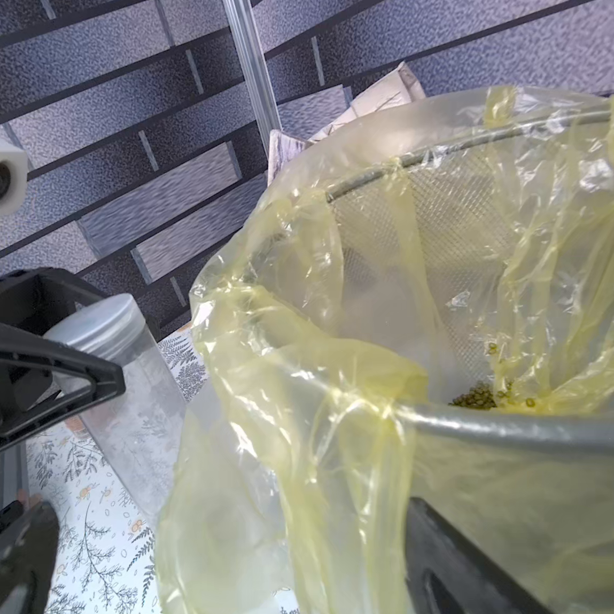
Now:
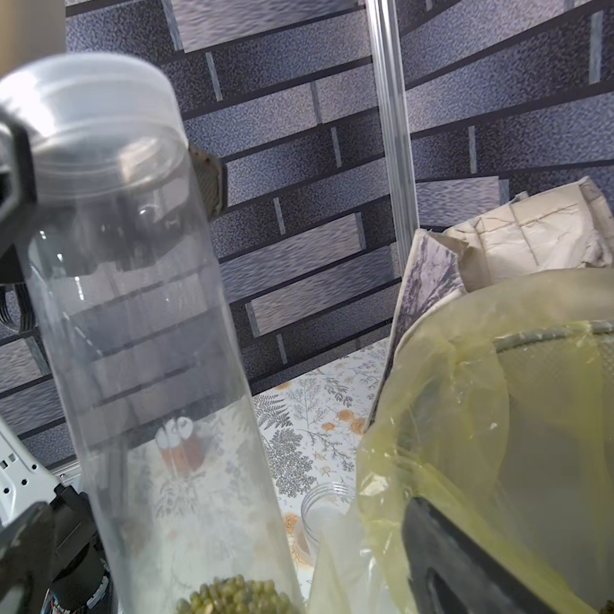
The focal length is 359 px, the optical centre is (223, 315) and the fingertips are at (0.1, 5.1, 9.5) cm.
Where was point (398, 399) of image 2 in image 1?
[241, 250]
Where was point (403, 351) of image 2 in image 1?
[250, 218]
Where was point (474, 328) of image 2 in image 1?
[308, 183]
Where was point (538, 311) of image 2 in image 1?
[358, 157]
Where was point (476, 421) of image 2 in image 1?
[312, 256]
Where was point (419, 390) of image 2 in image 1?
[261, 241]
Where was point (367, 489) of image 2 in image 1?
[196, 320]
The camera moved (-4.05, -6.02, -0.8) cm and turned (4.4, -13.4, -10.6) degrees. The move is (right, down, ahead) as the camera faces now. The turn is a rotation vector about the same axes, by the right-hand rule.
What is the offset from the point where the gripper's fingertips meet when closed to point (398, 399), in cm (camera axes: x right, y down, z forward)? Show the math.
Same point in image 1: (241, 250)
Lens distortion: small, but non-square pixels can throw off triangulation
Depth ≈ 21.7 cm
Right of the camera ≈ 10.5 cm
Down from the camera ≈ 4.8 cm
Offset = (right, down, depth) - fingertips = (10.5, 4.8, 21.7) - (0.1, 5.1, 9.5) = (10.4, -0.3, 12.2) cm
Would closing now pinch that exact spot? no
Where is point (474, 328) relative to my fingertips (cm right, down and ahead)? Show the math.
Same point in image 1: (308, 183)
Lens distortion: small, but non-square pixels can throw off triangulation
Depth ≈ 25.3 cm
Right of the camera = (x - centre x) · depth / focal length = (474 - 223) · 25.3 / 359 = 17.7 cm
Down from the camera = (y - centre y) · depth / focal length = (328 - 315) · 25.3 / 359 = 0.9 cm
Offset = (right, down, depth) - fingertips = (17.7, 0.9, 25.3) - (0.1, 5.1, 9.5) = (17.6, -4.2, 15.8) cm
Would closing now pinch that exact spot? no
